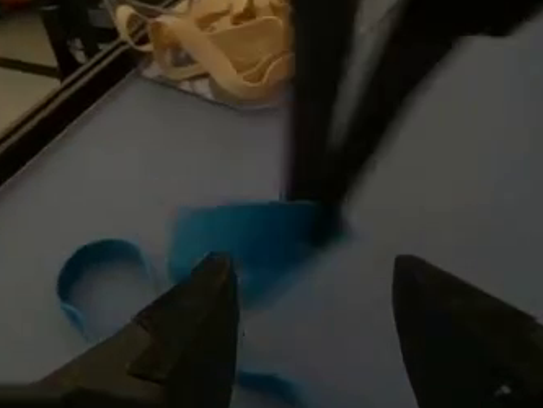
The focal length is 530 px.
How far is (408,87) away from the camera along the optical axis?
10.7cm

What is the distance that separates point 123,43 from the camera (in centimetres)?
43.0

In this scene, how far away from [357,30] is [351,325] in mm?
164

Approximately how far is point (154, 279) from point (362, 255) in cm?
10.7

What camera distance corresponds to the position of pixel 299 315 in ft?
0.814

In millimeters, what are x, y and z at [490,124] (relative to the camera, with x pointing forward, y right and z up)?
(327, 136, 49)

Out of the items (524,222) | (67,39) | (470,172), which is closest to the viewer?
(524,222)

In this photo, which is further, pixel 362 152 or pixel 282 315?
pixel 282 315

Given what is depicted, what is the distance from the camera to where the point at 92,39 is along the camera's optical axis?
1953mm

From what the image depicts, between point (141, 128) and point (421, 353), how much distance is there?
0.315 m

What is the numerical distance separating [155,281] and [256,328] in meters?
0.060

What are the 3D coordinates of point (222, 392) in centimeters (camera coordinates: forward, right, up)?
(8.7, -0.8, -3.1)

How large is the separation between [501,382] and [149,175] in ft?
0.955

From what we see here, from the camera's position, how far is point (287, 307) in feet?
0.826

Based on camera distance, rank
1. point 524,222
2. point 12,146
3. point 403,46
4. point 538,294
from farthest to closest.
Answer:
point 12,146, point 524,222, point 538,294, point 403,46

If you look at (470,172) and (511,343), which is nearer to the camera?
(511,343)

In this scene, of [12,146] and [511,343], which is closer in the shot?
[511,343]

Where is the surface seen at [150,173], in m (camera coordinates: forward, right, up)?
(0.334, -0.076, 0.019)

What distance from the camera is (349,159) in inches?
4.42

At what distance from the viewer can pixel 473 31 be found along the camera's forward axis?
101 millimetres

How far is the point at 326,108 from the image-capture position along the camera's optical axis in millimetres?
110

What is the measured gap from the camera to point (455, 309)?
0.263 feet

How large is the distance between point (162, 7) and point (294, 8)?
305 millimetres
